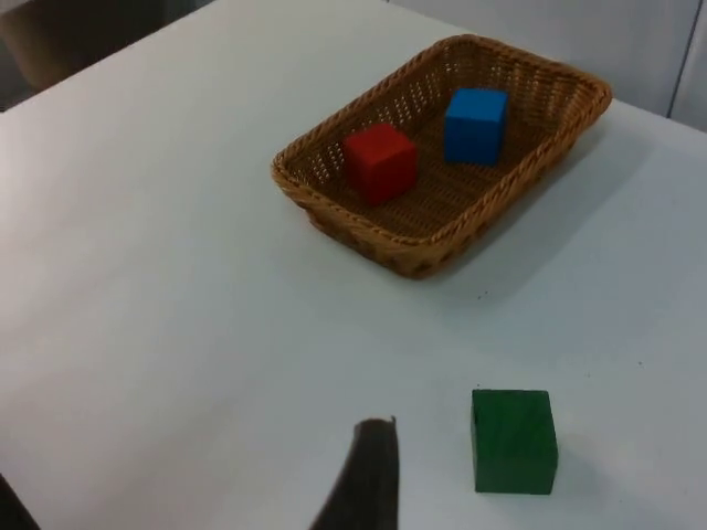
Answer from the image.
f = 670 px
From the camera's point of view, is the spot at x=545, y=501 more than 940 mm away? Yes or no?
No.
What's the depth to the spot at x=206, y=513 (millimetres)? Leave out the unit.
457
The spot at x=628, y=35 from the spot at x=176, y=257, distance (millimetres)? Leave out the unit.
510
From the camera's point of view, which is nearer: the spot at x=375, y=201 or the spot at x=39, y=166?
spot at x=375, y=201
